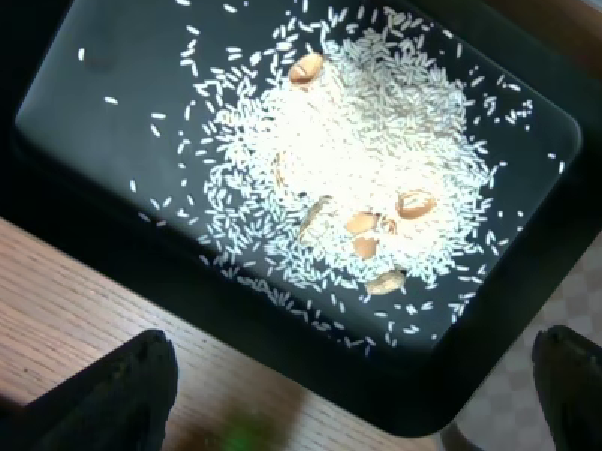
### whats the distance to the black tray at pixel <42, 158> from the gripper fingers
About 21.9 centimeters straight-line.

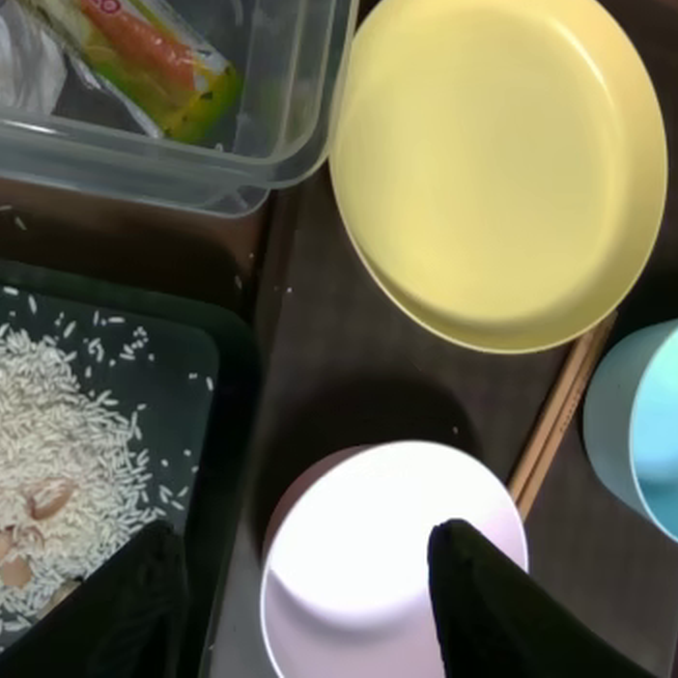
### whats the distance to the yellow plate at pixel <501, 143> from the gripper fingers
About 27.3 centimeters straight-line.

